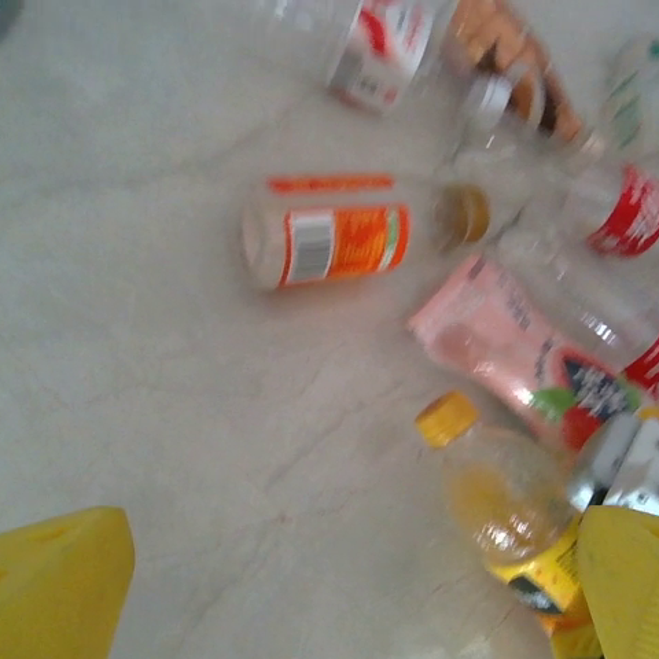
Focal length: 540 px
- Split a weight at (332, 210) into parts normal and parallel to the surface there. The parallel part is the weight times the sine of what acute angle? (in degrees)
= 5
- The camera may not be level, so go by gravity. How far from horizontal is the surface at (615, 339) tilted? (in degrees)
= 49
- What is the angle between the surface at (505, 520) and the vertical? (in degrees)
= 36
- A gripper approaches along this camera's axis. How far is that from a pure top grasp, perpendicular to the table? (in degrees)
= 25
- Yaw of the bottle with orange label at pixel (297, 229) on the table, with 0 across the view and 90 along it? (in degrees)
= 27
